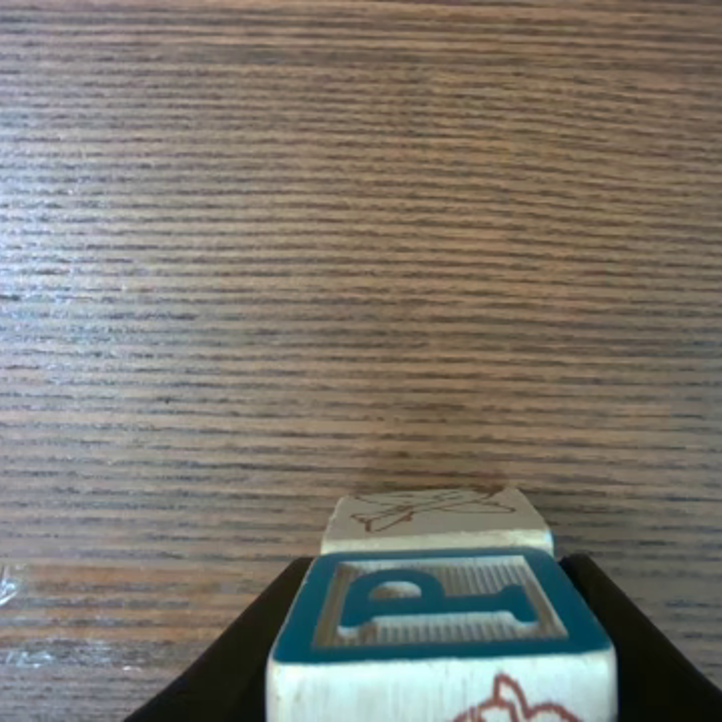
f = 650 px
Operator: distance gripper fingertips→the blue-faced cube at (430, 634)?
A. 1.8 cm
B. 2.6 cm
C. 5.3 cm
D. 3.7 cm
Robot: D
